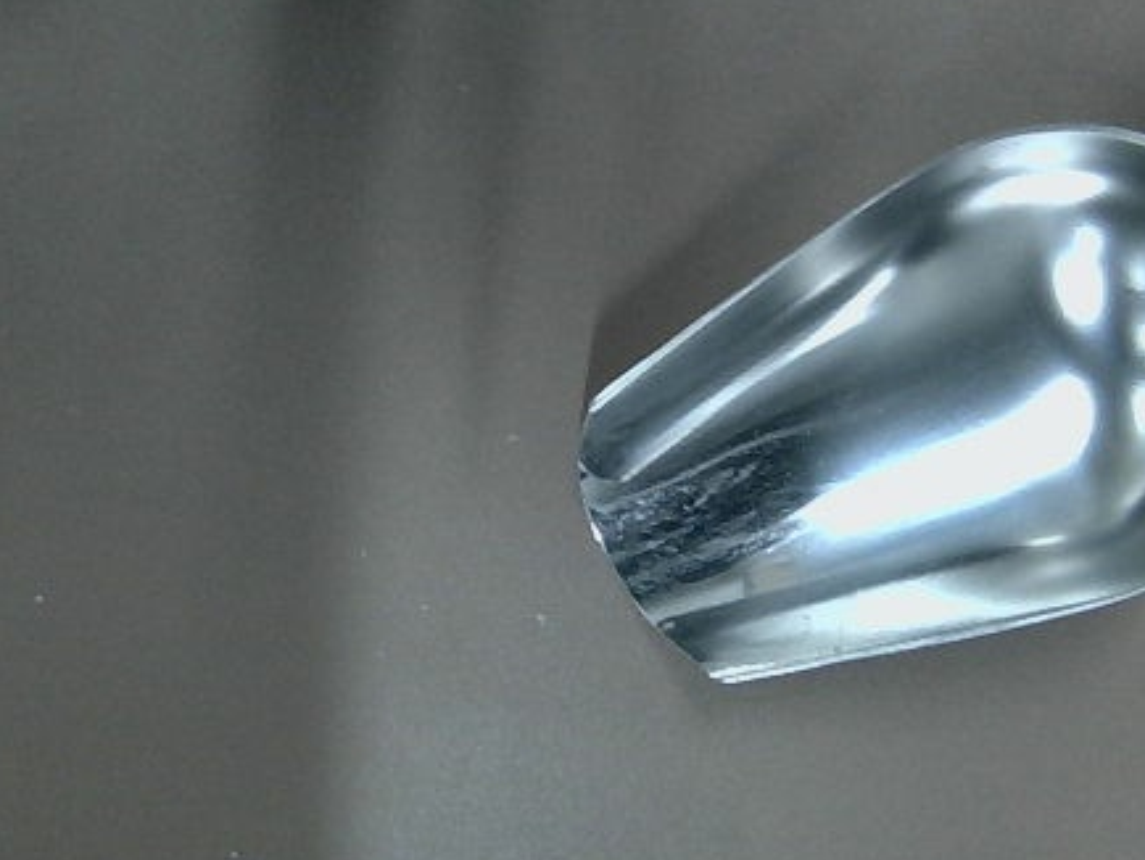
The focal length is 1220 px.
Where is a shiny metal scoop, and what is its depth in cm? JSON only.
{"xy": [948, 391], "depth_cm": 25.5}
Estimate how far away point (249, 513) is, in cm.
27.5
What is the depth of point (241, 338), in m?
0.269
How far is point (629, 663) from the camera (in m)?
0.283
